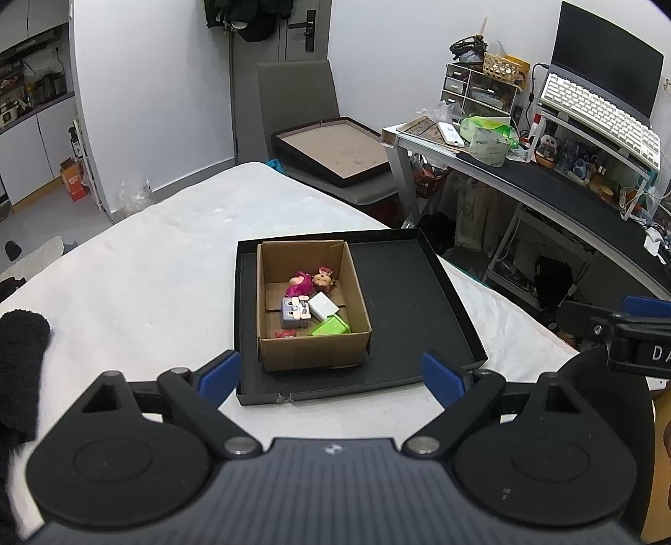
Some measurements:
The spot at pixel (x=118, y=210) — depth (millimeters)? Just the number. 1438
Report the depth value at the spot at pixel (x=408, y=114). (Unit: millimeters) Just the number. 1050
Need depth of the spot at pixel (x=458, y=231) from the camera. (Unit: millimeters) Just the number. 974
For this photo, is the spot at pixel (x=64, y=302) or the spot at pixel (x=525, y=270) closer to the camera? spot at pixel (x=64, y=302)
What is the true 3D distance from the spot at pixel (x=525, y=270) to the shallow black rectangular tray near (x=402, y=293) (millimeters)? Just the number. 630
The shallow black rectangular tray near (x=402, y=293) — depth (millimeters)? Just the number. 613
